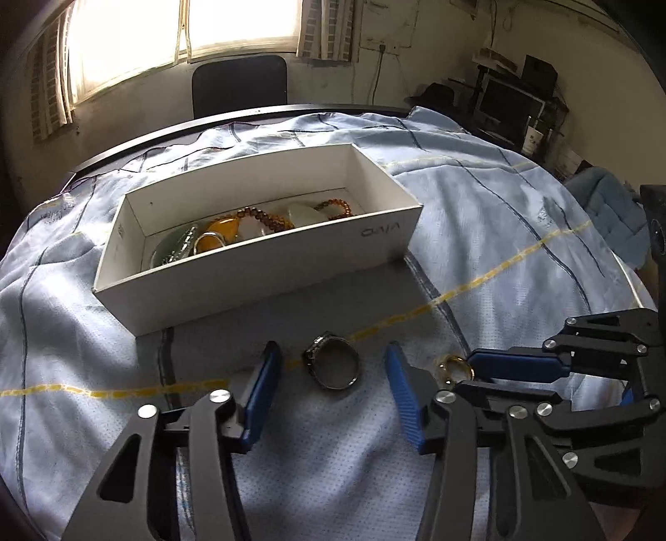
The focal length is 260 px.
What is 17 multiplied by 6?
17 multiplied by 6 is 102.
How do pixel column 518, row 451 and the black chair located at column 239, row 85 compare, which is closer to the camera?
pixel column 518, row 451
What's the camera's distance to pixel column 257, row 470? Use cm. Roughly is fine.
~9 cm
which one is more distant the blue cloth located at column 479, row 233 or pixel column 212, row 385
the blue cloth located at column 479, row 233
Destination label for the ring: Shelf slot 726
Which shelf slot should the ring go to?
The ring should go to shelf slot 726.
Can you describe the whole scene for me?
A white open box holding beaded and ring-shaped items sits on a striped bluish cloth, with rings lying in front of it near black and blue gripper fingers. Behind it are a black chair, a bright window with curtains, and some dark equipment in the corner of the room.
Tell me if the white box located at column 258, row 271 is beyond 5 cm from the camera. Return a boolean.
true
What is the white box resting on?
The white box is resting on a bluish cloth with dark and yellow stripes.
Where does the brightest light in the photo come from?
The brightest light comes from the window at the back, which looks washed out.
